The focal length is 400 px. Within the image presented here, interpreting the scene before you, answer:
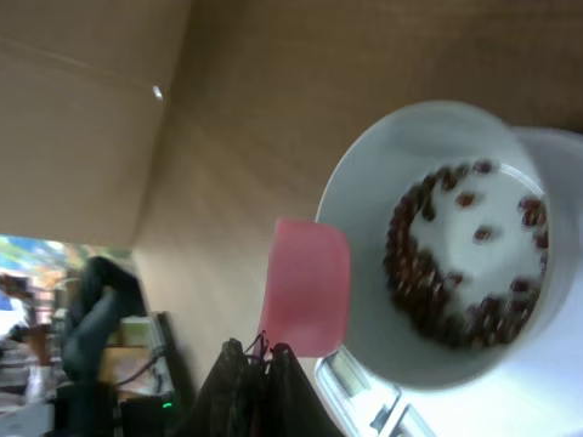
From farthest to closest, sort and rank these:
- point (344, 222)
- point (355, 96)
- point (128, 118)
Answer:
point (128, 118) > point (355, 96) > point (344, 222)

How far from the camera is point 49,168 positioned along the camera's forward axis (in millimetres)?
820

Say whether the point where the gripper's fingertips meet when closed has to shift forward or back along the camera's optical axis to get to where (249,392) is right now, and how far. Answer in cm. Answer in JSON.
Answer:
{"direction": "back", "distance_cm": 2.0}

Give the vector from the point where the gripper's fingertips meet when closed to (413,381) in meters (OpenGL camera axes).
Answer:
(0.055, -0.031, -0.067)

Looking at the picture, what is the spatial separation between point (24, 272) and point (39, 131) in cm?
188.8

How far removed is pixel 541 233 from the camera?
16.7cm

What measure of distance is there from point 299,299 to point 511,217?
119mm

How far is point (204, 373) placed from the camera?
517mm

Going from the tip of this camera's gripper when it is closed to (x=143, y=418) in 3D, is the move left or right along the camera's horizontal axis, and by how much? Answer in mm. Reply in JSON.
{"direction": "left", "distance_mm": 179}

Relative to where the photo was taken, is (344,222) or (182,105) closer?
(344,222)

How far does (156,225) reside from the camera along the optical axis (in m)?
0.815

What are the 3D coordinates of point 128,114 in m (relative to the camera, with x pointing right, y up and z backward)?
(-0.363, 0.230, -0.849)

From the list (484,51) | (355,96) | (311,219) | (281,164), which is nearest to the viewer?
(484,51)

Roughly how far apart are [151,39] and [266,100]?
0.485 meters

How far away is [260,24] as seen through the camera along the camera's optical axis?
0.524 meters

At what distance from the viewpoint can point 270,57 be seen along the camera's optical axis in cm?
48.7

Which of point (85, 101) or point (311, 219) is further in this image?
point (85, 101)

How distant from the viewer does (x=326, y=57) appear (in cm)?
38.8

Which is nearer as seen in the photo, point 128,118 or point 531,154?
point 531,154

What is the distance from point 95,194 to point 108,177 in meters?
0.051

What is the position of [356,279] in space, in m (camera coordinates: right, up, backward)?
(0.035, -0.034, -0.219)

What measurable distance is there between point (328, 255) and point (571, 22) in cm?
20.2

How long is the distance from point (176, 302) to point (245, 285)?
240 mm

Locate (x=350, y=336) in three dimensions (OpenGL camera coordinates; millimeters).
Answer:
(29, -58, -197)

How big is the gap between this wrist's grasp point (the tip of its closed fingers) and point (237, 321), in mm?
383

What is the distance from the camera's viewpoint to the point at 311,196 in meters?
0.377

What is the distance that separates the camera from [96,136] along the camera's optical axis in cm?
83.9
